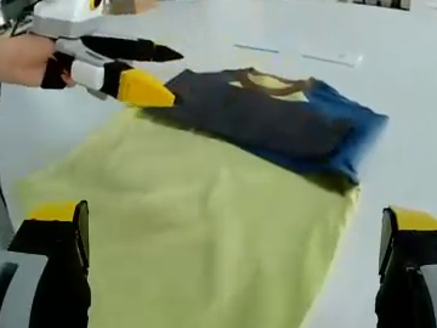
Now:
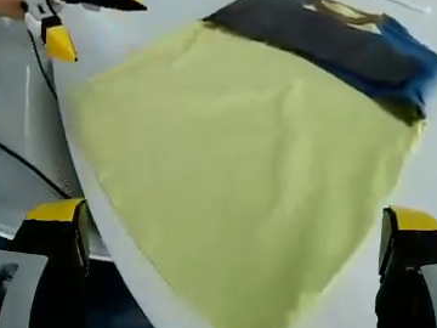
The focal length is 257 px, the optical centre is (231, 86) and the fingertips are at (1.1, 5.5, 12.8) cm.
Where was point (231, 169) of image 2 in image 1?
[166, 267]
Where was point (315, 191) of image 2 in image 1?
[250, 280]
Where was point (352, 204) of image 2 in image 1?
[288, 288]
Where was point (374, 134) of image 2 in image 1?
[305, 211]
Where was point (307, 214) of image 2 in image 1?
[245, 304]
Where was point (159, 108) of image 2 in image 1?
[96, 209]
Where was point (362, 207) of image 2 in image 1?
[299, 289]
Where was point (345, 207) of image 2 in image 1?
[280, 292]
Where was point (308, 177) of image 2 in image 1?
[241, 269]
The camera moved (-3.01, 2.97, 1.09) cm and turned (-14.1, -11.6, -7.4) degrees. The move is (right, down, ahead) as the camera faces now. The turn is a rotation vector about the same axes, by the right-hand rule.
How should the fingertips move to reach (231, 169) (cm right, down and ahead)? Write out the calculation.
Match in image 1: (166, 267)
Lens distortion: too large to triangulate
Estimated depth ≈ 19.8 cm
Right of the camera ≈ 0.0 cm
Down from the camera ≈ 6.6 cm
Offset = (right, down, depth) - fingertips = (0.0, 6.6, 19.8) - (1.1, 5.5, 12.8) = (-1.1, 1.1, 7.0) cm
If I closed now, would that point be between the fingertips? no
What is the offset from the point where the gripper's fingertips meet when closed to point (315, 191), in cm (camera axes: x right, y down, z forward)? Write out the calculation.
Match in image 1: (250, 280)
Lens distortion: too large to triangulate
Estimated depth ≈ 16.9 cm
Right of the camera ≈ 6.1 cm
Down from the camera ≈ 7.6 cm
Offset = (right, down, depth) - fingertips = (6.1, 7.6, 16.9) - (1.1, 5.5, 12.8) = (5.0, 2.1, 4.1) cm
If I closed now, would that point be between the fingertips? no
